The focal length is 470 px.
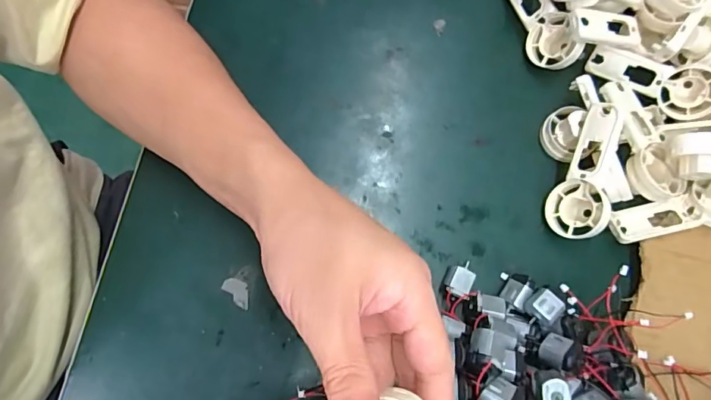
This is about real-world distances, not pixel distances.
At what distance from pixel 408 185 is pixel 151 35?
193 millimetres

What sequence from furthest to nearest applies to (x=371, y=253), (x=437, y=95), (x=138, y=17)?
(x=437, y=95) → (x=138, y=17) → (x=371, y=253)

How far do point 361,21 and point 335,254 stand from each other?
0.24 meters

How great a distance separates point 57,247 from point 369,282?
261 mm

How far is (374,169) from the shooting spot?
1.136 ft

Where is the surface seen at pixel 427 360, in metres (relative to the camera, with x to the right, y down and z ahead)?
(0.032, 0.072, 0.212)

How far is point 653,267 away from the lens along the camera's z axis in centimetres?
32.9

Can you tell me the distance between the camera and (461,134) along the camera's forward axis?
1.160 feet

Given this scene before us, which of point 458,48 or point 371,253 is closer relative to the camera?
point 371,253

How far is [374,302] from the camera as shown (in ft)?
0.69

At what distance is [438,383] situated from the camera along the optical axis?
0.21 m

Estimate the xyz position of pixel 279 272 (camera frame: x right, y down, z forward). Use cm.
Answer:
(-3.4, 3.2, 21.2)

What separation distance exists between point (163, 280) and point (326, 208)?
6.06 inches

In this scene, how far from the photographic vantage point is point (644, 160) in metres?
0.34

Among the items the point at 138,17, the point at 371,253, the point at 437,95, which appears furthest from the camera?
the point at 437,95

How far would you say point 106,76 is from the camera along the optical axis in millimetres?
283

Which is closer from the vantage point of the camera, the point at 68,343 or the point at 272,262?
the point at 272,262

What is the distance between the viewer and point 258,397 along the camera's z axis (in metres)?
0.30

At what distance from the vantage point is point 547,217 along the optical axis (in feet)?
1.12

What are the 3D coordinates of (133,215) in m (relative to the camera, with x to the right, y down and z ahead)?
(-0.150, 0.010, 0.318)

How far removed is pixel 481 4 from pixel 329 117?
0.16m

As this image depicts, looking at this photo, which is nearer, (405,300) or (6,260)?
(405,300)

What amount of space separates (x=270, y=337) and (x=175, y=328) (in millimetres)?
62
